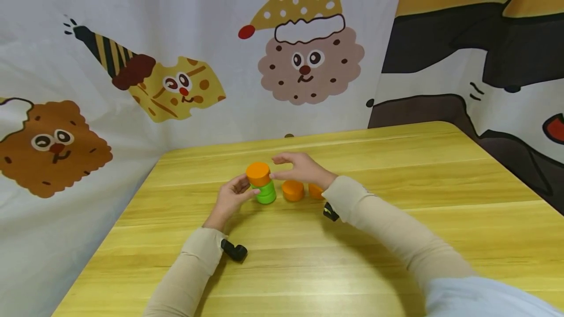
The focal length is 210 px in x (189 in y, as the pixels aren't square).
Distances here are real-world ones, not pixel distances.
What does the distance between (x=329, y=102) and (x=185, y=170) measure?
1.698 ft

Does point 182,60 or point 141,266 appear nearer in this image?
point 141,266

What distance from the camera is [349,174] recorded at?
1.815 ft

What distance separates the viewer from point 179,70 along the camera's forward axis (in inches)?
21.38

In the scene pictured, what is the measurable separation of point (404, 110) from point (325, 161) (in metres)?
0.342

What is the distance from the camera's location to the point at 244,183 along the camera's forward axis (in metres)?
0.504

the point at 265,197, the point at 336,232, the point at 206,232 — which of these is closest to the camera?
the point at 206,232

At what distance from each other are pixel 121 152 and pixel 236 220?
1.333ft

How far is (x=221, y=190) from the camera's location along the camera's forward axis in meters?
0.461

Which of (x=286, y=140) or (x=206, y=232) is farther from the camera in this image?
(x=286, y=140)

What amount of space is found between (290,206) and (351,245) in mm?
164

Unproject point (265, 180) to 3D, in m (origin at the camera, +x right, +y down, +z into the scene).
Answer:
(-0.033, 0.052, 0.462)

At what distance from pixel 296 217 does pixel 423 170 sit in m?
0.363

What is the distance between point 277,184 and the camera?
54.3cm

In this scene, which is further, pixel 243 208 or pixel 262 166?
pixel 243 208

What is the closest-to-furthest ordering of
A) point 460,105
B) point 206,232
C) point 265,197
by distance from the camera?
1. point 206,232
2. point 265,197
3. point 460,105

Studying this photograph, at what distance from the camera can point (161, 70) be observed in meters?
0.528

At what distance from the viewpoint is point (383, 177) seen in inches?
21.05

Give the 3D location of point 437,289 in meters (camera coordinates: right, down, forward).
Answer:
(0.174, 0.160, 0.228)

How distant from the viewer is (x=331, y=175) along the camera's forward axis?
0.393m

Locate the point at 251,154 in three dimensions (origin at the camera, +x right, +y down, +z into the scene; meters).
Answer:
(-0.097, -0.015, 0.688)

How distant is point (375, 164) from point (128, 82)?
704mm

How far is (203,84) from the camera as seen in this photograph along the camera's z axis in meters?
0.571
